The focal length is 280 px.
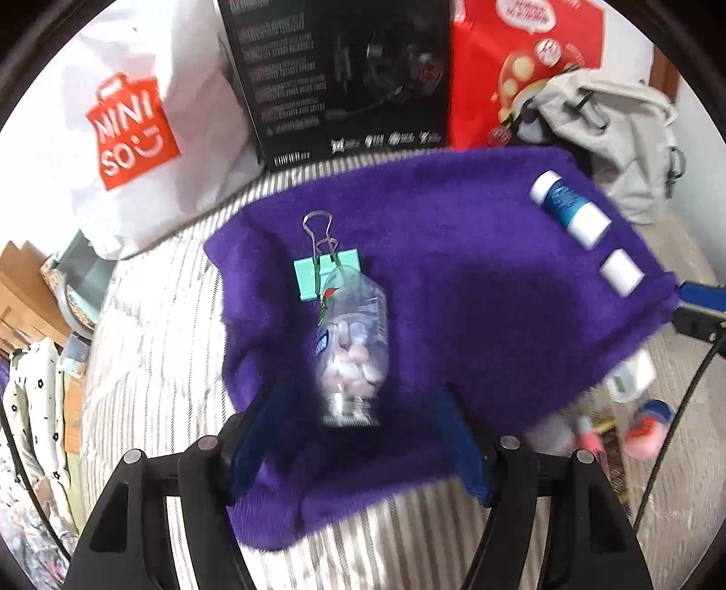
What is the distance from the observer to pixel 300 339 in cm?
16.6

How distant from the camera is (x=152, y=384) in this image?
0.559ft

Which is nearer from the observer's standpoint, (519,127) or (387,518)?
(387,518)

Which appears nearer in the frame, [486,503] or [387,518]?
[486,503]

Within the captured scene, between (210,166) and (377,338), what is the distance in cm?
22.9

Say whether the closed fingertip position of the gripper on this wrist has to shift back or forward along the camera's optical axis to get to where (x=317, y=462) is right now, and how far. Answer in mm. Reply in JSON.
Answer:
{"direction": "back", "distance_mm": 19}

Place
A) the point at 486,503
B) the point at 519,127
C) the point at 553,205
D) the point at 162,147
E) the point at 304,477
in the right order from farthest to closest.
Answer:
the point at 519,127
the point at 553,205
the point at 162,147
the point at 304,477
the point at 486,503

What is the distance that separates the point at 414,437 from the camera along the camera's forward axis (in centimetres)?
13.5

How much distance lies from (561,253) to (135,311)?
0.392m

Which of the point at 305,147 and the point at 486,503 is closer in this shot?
the point at 486,503

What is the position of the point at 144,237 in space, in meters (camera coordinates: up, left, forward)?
(0.083, 0.229, 0.226)

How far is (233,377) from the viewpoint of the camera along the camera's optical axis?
0.421ft

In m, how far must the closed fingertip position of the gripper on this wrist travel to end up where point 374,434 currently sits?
0.030

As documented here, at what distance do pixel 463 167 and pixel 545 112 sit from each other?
5.38 inches

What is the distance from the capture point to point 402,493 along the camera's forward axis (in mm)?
125

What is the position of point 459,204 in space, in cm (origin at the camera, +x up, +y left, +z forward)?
(9.6, -8.8, 21.8)

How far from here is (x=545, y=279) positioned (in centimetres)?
17.3

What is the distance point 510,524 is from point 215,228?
0.303 metres

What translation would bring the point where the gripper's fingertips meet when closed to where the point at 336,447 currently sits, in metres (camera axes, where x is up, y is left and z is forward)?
(-0.033, 0.011, 0.000)

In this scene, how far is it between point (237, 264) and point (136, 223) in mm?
161

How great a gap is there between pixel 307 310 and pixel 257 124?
20.8cm

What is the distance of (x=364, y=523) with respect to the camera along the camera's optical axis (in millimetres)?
118

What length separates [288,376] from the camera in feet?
0.465

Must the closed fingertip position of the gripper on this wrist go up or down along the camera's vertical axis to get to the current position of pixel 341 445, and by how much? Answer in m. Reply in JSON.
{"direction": "down", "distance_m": 0.033}

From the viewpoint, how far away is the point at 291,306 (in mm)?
169

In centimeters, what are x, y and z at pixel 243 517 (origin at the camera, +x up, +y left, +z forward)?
(-8.6, 4.9, 8.8)

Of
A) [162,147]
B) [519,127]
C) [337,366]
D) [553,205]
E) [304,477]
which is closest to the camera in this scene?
[304,477]
